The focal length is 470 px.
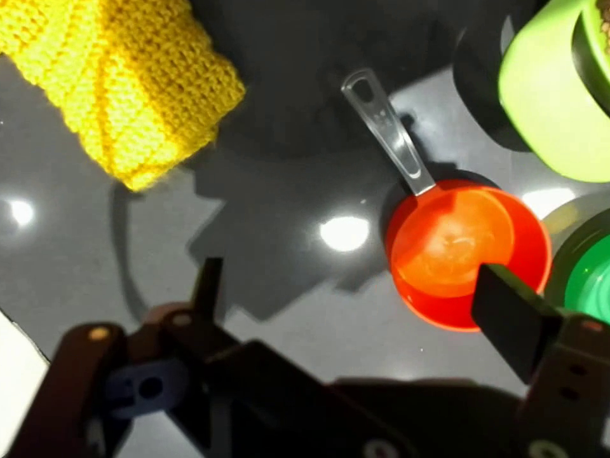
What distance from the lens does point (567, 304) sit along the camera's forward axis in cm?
31.1

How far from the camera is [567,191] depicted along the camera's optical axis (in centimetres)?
31.8

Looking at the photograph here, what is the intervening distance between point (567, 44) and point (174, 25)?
0.687 feet

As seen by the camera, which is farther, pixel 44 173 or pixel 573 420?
pixel 44 173

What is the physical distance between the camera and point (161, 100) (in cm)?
28.2

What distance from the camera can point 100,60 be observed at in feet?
0.910

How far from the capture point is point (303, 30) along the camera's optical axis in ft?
0.986

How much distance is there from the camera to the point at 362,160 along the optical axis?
31.9 cm

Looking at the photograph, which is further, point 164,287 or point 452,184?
point 164,287

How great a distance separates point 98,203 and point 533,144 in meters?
0.285

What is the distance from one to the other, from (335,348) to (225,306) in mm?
89

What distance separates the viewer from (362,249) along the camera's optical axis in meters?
0.335

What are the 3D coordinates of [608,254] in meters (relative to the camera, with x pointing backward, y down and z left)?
(-0.296, 0.015, -0.181)

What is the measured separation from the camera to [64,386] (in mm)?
87

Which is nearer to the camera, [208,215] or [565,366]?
[565,366]

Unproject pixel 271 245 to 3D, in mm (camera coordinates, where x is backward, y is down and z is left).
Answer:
(-337, 12, 25)

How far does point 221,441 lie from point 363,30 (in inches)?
10.62

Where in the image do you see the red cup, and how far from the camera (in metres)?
(452, 245), 0.320 metres
